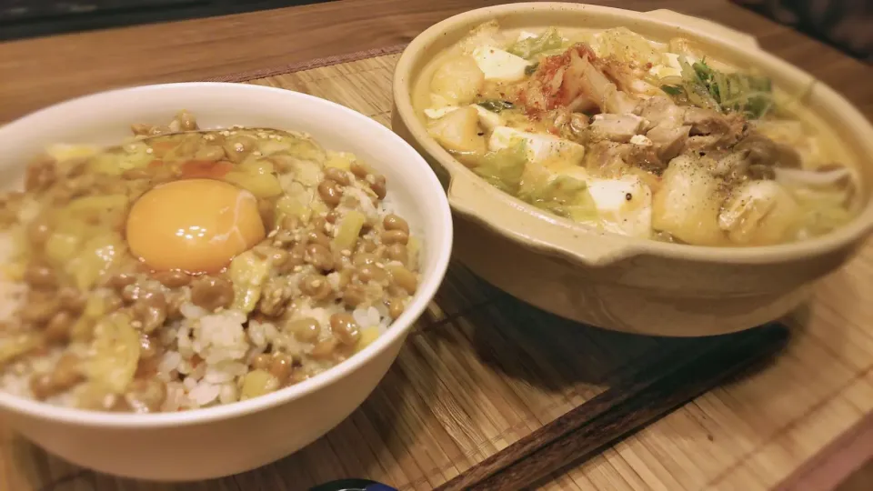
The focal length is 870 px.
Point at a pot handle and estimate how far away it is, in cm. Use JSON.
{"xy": [536, 225], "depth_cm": 27.9}
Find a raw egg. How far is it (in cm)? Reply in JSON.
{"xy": [194, 225], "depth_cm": 26.9}
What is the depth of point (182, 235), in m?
0.267
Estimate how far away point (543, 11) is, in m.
0.415
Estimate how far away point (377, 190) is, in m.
0.302
